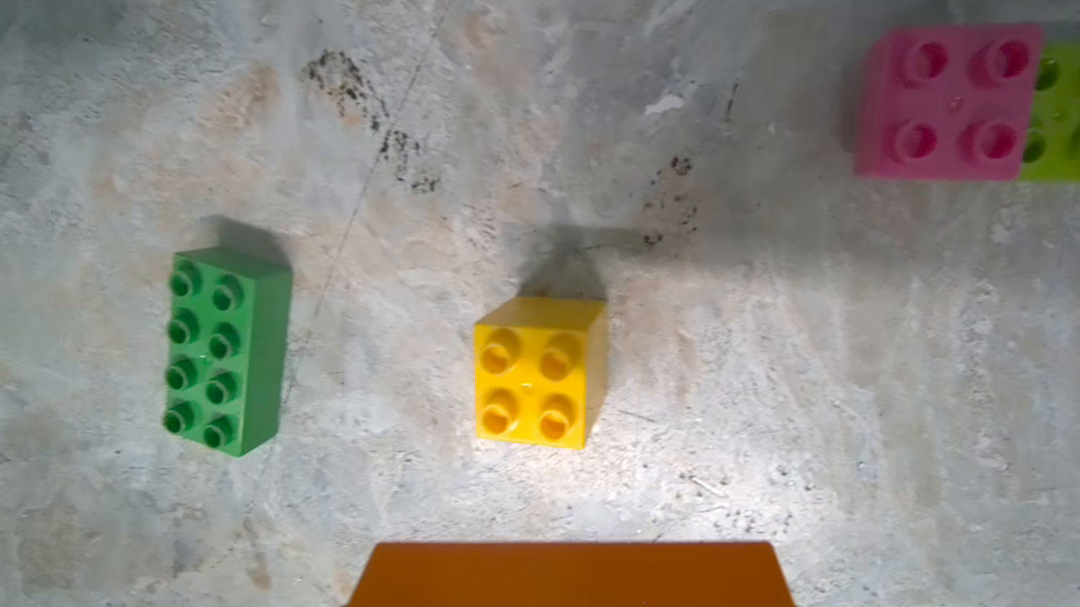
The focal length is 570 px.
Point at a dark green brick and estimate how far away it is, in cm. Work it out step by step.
Position in the image: (228, 287)
Opposite edges: (215, 448), (233, 250)
Span in the image = sqrt((233 - 215)^2 + (448 - 250)^2) = 199 px
True span: about 6.6 cm
Distance from the camera = focal length * true span / span in the image = 570 * 6.6 / 199 = 18.9 cm
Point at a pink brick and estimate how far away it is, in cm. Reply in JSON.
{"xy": [948, 81], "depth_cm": 13.3}
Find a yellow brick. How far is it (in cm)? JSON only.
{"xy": [540, 339], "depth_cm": 15.3}
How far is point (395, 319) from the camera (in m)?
0.201
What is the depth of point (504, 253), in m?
0.190
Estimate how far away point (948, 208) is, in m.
0.164
